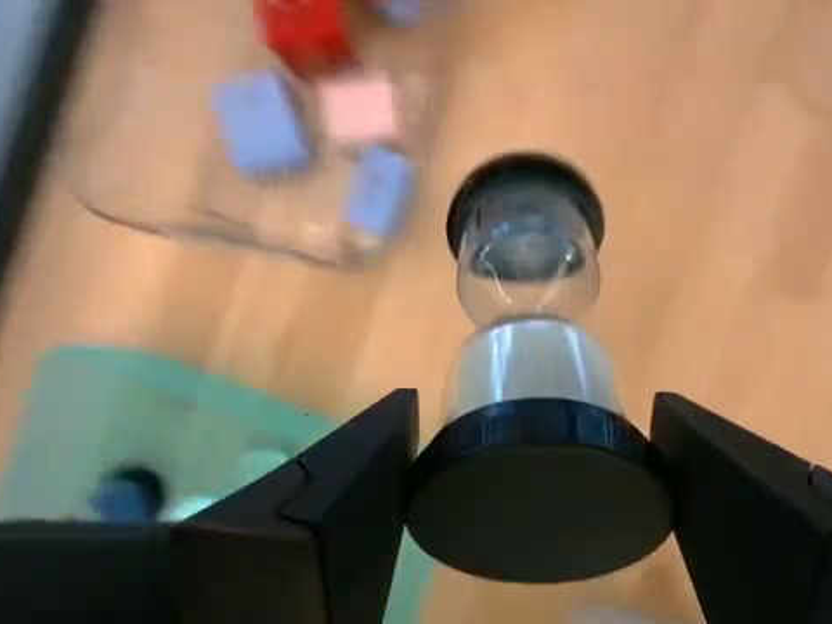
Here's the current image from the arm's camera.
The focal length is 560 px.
What gripper opening do I need for the round black cap at pixel (538, 493)? In cm, please. Just the number.

3.9

The blue block at pixel (264, 132): how wide? In cm, please. Just the number.

4.9

